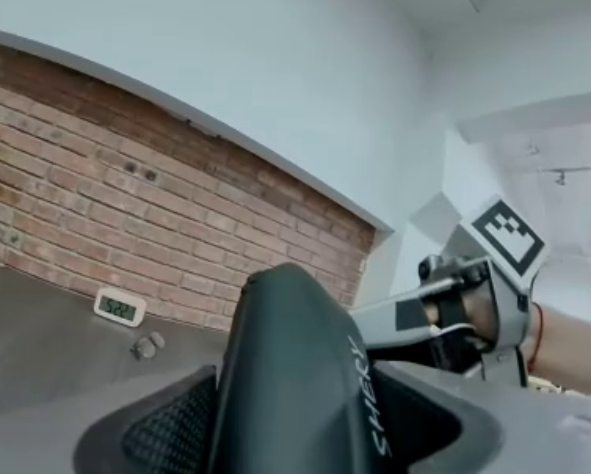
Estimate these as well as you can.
**Question:** Is the spot at pixel x=460, y=77 more remote from the camera than the spot at pixel x=245, y=154? Answer yes or no.
**Answer:** yes

**Question:** How far away does the spot at pixel x=464, y=190 sit from the point where this was shot? A rough figure will do.
**Answer:** around 46 inches

**Question:** Roughly how much farther back than the spot at pixel x=456, y=234 is the spot at pixel x=127, y=215? A rough figure will do.
**Answer:** around 20 inches

**Question:** Depth comparison between the spot at pixel x=469, y=159 and the spot at pixel x=425, y=272: which is farther?
**Answer:** the spot at pixel x=469, y=159

